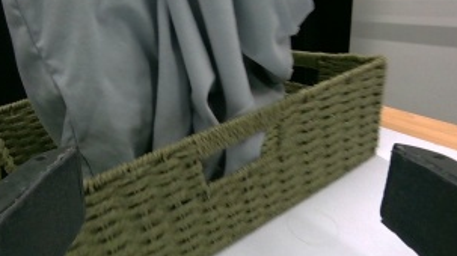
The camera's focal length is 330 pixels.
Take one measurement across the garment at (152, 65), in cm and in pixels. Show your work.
Physical size ≈ 21.2 cm
Edges: (18, 65), (291, 65)
Size in pixels = 291 - 18 = 273 px
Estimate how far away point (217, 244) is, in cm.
29.1
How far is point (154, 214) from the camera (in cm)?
24.6
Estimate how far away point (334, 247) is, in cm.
28.1
